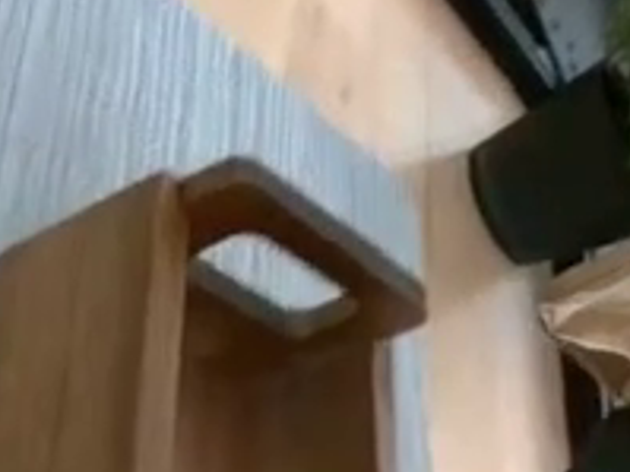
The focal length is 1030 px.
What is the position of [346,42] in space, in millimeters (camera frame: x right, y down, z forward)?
(14, -78, 426)

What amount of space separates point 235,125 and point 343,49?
0.101m

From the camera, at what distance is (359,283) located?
239 millimetres

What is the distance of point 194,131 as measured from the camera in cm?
31.8

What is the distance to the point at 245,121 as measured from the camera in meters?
0.342

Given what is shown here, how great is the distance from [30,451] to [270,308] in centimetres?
6.7

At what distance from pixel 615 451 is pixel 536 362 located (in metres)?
0.396

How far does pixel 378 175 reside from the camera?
0.406 m

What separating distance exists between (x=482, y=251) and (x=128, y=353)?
0.278 m

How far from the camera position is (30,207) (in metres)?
0.256

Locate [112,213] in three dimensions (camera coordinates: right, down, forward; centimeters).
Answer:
(-3.9, -0.4, 22.6)

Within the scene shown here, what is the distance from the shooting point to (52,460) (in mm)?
202

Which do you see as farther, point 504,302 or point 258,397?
point 504,302

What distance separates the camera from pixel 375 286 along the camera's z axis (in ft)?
0.791

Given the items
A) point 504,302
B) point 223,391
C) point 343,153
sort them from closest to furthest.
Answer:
point 223,391, point 343,153, point 504,302

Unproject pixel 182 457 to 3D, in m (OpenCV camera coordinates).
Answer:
(-0.029, 0.051, 0.253)

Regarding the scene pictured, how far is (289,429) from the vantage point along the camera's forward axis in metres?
0.262

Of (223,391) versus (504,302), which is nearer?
(223,391)

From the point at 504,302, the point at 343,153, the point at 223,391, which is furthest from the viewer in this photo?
the point at 504,302

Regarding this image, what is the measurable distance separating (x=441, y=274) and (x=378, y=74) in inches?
3.54

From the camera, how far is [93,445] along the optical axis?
201 mm

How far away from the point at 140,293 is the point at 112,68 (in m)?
0.104
